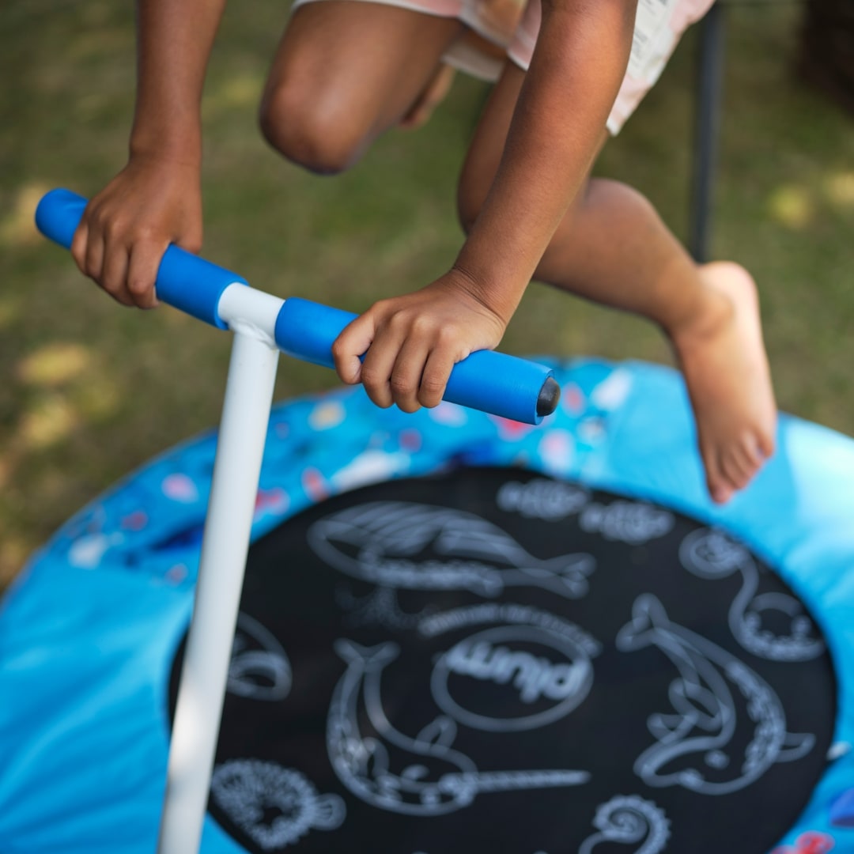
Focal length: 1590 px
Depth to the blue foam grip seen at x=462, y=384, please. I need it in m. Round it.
0.93
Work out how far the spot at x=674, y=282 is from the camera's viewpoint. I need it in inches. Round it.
51
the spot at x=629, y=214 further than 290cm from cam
No
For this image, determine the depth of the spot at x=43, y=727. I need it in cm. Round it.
131
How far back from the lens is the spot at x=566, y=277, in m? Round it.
1.25
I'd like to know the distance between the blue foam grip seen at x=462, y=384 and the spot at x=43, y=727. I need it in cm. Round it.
58
